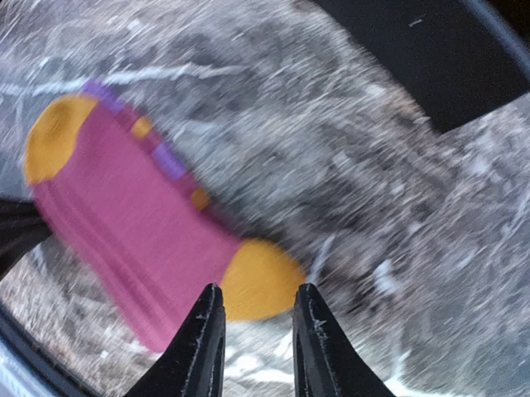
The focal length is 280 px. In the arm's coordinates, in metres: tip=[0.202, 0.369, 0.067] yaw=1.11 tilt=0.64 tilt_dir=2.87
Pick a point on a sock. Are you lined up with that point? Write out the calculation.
Sock: pixel (103, 196)
Spot straight below the gripper: (274, 269)
Gap right in the picture ≈ -0.090 m
Gap up in the picture ≈ 0.032 m
Picture right, in the arm's axes = (cos(yaw), sin(yaw)) = (cos(1.11), sin(1.11)) = (0.445, 0.896)
Picture up, in the arm's axes = (-sin(yaw), cos(yaw)) = (-0.896, 0.445)
Move = gap right × picture right + gap up × picture up = -0.090 × (0.445, 0.896) + 0.032 × (-0.896, 0.445) = (-0.069, -0.066) m
New position = tip + move = (0.202, 0.369) + (-0.069, -0.066) = (0.133, 0.303) m
Distance to move = √((-0.069)² + (-0.066)²) = 0.095 m
Lined up (within 0.02 m)? 0.095 ≥ 0.02, so no
